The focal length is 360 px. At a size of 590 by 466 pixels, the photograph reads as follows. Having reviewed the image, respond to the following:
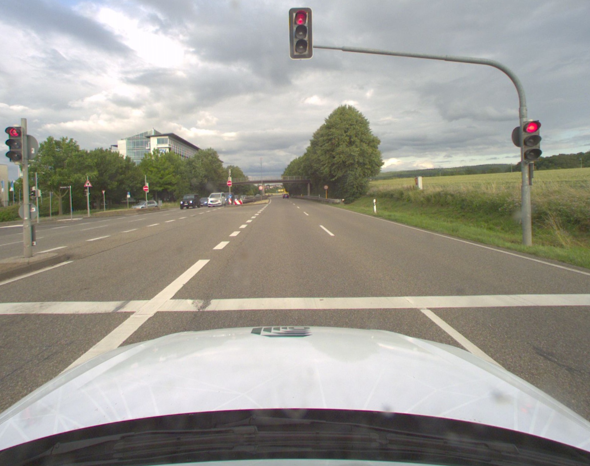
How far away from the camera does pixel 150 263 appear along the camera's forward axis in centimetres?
797

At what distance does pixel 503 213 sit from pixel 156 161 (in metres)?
73.8

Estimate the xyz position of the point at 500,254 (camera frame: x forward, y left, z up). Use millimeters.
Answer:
(8815, -4816, -461)

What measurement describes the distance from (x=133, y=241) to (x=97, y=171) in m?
45.2

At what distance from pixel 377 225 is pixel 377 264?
932 centimetres

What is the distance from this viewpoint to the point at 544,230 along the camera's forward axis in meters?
13.6

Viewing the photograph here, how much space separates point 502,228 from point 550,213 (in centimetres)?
210

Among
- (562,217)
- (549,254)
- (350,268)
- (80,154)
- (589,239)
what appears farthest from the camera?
(80,154)

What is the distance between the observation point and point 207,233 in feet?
46.8

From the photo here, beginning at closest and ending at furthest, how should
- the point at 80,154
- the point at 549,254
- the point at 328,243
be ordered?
the point at 549,254 < the point at 328,243 < the point at 80,154

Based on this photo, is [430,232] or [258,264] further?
[430,232]

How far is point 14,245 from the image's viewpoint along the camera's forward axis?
511 inches

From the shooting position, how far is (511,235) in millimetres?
12257

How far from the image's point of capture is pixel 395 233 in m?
13.3

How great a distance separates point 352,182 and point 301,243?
37186mm

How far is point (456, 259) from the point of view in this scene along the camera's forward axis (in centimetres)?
818

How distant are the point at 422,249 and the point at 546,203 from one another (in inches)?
298

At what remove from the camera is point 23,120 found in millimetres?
7880

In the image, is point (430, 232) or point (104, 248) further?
point (430, 232)

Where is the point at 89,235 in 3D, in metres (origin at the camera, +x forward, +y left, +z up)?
(15.09, 8.86, -0.12)

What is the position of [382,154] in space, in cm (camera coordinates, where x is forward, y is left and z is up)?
(4676, -1142, 1014)

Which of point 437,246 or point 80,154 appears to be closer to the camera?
point 437,246

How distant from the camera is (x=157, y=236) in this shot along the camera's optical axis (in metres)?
13.3
